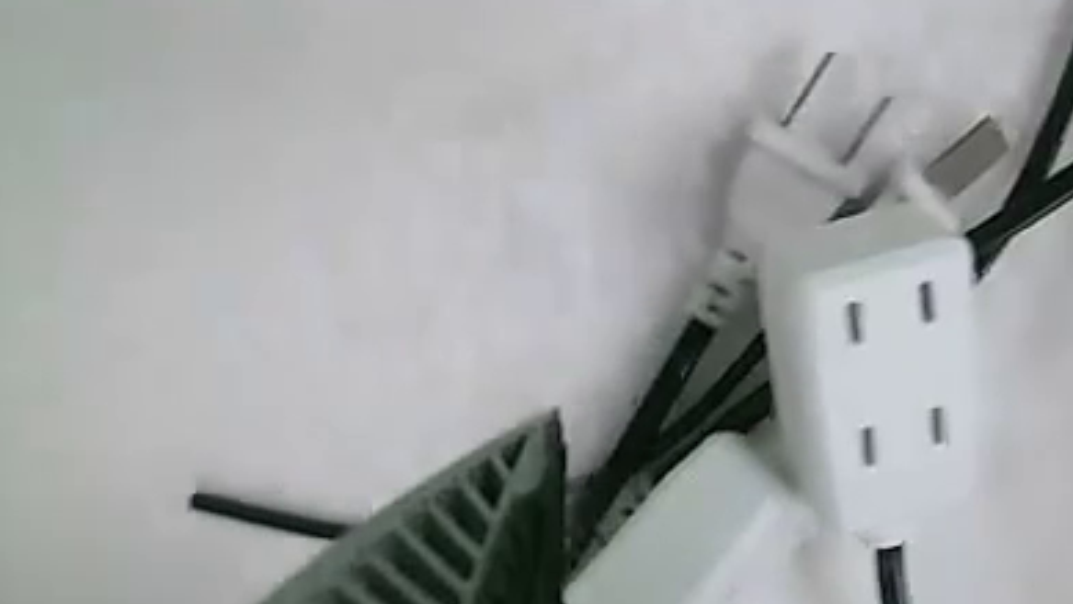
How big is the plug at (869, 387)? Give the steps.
Physical size: about 5.5 cm
Edge pixels: (864, 215), (875, 545)
Size in the image = sqrt((875 - 864)^2 + (545 - 215)^2) = 330 px
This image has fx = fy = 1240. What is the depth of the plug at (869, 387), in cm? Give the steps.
Distance = focal length * physical size / size in the image = 1240 * 5.5 / 330 = 20.7 cm
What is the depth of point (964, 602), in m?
0.237
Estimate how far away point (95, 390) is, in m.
0.247
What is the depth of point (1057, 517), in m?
0.233
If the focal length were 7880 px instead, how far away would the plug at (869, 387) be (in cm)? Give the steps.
Distance = focal length * physical size / size in the image = 7880 * 5.5 / 330 = 131.3 cm
